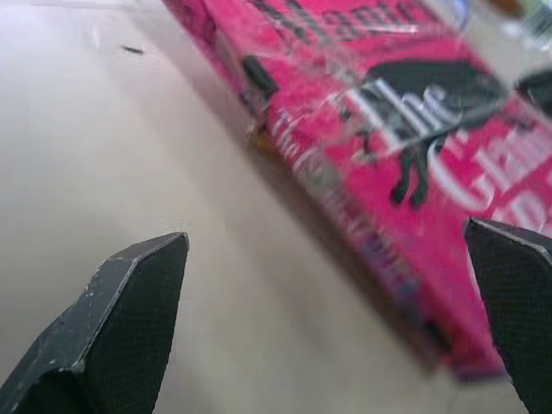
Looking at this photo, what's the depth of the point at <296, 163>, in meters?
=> 0.150 meters.
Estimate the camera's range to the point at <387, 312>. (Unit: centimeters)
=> 15.2 centimeters.
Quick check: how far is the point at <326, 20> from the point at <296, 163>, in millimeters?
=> 80 millimeters.
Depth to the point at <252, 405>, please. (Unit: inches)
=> 4.2 inches.
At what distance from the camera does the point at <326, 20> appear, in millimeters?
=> 185 millimeters.
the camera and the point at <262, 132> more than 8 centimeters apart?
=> Yes.
